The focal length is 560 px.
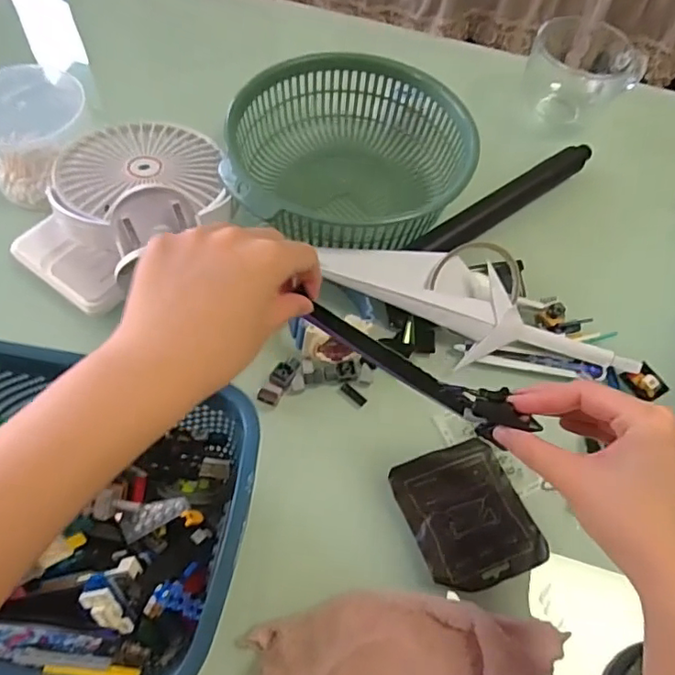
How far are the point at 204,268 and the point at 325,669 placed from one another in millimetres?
261

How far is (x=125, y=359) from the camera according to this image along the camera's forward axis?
9.43 inches

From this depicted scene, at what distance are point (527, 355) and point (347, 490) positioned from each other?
193 mm

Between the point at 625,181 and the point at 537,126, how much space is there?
121 mm

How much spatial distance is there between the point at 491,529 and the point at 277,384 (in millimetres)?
193

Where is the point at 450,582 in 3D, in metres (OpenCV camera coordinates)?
(0.077, 0.167, 0.378)

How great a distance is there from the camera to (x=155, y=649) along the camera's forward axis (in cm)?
31.3

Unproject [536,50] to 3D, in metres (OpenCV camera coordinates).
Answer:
(0.218, -0.313, 0.607)

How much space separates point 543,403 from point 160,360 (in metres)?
0.204

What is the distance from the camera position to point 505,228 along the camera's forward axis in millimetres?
735

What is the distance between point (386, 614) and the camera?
14.44 inches

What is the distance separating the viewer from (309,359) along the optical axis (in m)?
0.457

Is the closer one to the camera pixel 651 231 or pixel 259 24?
pixel 651 231

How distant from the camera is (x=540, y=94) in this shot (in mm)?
642

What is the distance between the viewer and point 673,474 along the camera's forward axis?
27.0 cm

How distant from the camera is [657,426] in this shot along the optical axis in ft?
0.903

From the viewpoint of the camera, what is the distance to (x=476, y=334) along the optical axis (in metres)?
0.471

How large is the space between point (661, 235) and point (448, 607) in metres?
0.497

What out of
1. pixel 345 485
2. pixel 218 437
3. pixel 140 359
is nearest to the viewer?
pixel 140 359

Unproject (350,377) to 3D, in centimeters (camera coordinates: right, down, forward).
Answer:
(1.1, 3.3, 45.9)

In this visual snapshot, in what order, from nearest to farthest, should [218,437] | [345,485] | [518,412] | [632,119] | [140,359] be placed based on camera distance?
[140,359]
[518,412]
[218,437]
[345,485]
[632,119]

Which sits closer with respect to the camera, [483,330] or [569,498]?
[569,498]

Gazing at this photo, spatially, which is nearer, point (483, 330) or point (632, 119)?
point (483, 330)
